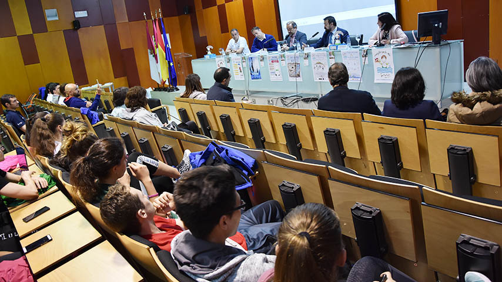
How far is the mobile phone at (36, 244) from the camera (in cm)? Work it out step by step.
Edge pixels: (23, 251), (51, 236)
True size parallel to the image plane ≈ 18.1 cm
Size in the image = √((51 - 23)² + (251 - 236)²) = 32 px
Focal length ≈ 370 px
Depth = focal length · true size / size in the image = 370 · 18.1 / 32 = 209.3 cm
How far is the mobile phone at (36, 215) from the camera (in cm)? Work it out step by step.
Edge pixels: (23, 221), (49, 207)
True size parallel to the image plane ≈ 20.4 cm
Size in the image = √((49 - 23)² + (221 - 207)²) = 30 px
Depth = focal length · true size / size in the image = 370 · 20.4 / 30 = 251.6 cm
